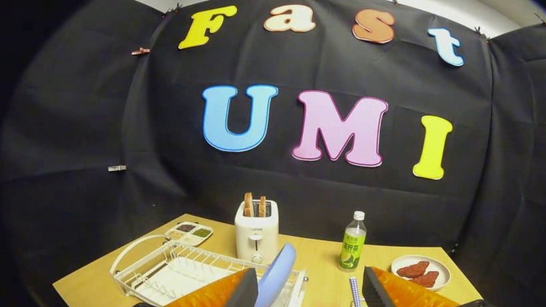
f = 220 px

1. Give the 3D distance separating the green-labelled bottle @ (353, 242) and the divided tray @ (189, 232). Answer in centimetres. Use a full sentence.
The distance separating the green-labelled bottle @ (353, 242) and the divided tray @ (189, 232) is roughly 55.3 centimeters.
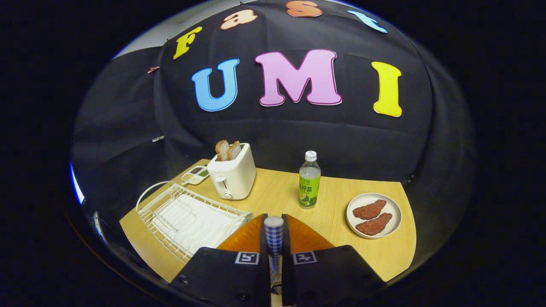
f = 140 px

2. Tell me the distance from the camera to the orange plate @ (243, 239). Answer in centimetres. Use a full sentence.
From where the picture was taken, the orange plate @ (243, 239) is about 8.7 centimeters away.
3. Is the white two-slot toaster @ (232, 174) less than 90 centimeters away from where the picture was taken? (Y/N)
Y
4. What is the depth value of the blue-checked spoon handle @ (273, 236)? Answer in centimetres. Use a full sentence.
Measured from the camera, the blue-checked spoon handle @ (273, 236) is 8.7 centimeters away.
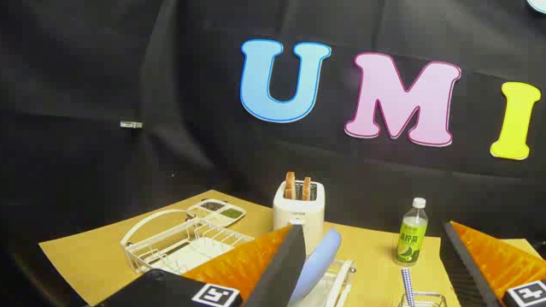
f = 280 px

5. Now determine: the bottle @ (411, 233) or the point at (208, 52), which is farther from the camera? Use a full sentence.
Of the pair the bottle @ (411, 233) and the point at (208, 52), the one farther out is the point at (208, 52).
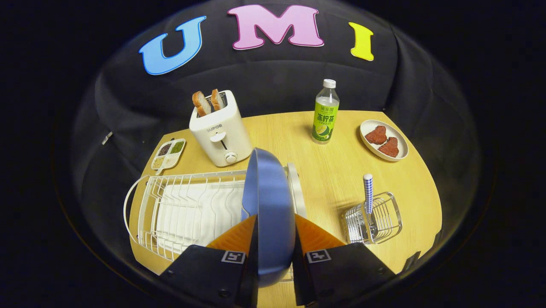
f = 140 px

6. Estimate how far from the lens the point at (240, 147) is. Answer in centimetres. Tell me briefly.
The depth of the point at (240, 147) is 33.7 centimeters.
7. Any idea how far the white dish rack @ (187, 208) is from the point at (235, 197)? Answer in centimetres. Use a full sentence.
From the white dish rack @ (187, 208) to the point at (235, 197) it is 14.0 centimeters.
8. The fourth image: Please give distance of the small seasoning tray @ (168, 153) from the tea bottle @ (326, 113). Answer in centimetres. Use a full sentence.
The segment joining the small seasoning tray @ (168, 153) and the tea bottle @ (326, 113) has a length of 54.5 centimeters.
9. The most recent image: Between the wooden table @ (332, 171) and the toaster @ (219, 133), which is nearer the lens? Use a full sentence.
Between the toaster @ (219, 133) and the wooden table @ (332, 171), the one more in the foreground is the toaster.
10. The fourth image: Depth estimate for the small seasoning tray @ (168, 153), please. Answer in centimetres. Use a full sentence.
The small seasoning tray @ (168, 153) has a depth from the camera of 40.9 centimeters.
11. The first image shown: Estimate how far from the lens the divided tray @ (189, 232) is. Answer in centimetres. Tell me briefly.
The divided tray @ (189, 232) sits 69.1 centimeters from the camera.
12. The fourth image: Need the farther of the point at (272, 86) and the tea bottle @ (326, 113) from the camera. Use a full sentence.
Between the tea bottle @ (326, 113) and the point at (272, 86), the one that lies farther from the camera is the point at (272, 86).
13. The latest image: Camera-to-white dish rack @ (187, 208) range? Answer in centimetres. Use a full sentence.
The distance between the lens and the white dish rack @ (187, 208) is 28.2 centimeters.
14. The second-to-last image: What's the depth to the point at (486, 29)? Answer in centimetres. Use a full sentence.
The estimated depth of the point at (486, 29) from the camera is 62.3 centimeters.
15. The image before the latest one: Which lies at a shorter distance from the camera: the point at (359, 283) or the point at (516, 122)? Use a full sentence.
Between the point at (359, 283) and the point at (516, 122), the one that comes first in depth is the point at (359, 283).
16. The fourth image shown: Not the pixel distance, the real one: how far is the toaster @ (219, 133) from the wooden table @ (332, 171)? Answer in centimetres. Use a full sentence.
The Euclidean distance from the toaster @ (219, 133) to the wooden table @ (332, 171) measures 28.8 centimeters.
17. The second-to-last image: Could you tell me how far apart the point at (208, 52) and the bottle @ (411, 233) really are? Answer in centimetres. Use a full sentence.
The direct distance between the point at (208, 52) and the bottle @ (411, 233) works out to 94.1 centimeters.
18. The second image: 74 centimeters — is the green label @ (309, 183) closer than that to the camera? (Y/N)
Y
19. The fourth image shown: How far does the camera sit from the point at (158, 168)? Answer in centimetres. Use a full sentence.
The estimated depth of the point at (158, 168) from the camera is 36.9 centimeters.
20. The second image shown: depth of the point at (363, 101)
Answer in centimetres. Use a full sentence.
The z-distance from the camera to the point at (363, 101) is 43.3 centimeters.
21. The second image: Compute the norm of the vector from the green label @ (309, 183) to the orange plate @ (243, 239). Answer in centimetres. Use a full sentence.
The 3D distance between the green label @ (309, 183) and the orange plate @ (243, 239) comes to 28.4 centimeters.
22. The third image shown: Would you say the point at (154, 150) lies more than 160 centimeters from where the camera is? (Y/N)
N
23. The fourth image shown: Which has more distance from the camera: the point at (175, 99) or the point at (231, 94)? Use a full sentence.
Checking the point at (231, 94) against the point at (175, 99), the farther from the camera turns out to be the point at (175, 99).
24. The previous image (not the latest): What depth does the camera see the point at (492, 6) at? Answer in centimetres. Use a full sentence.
The point at (492, 6) has a depth from the camera of 59.5 centimeters.
